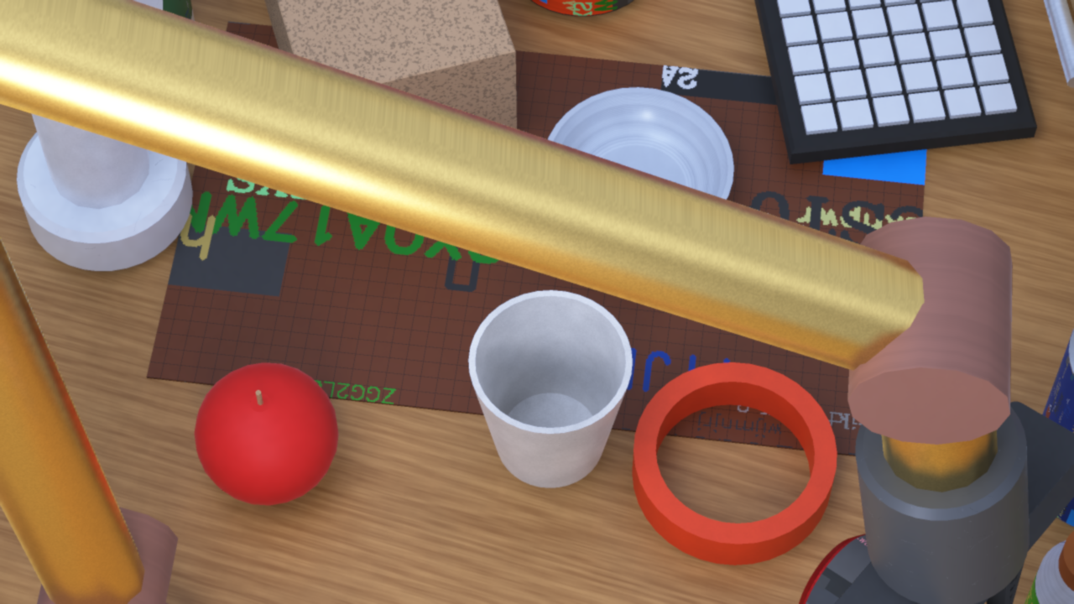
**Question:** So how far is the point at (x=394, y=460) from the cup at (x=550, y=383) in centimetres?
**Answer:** 8

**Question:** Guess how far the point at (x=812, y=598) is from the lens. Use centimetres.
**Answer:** 107

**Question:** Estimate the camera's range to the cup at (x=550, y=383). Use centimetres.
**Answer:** 126

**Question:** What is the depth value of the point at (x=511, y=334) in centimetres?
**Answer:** 122

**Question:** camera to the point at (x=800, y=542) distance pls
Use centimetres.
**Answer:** 122

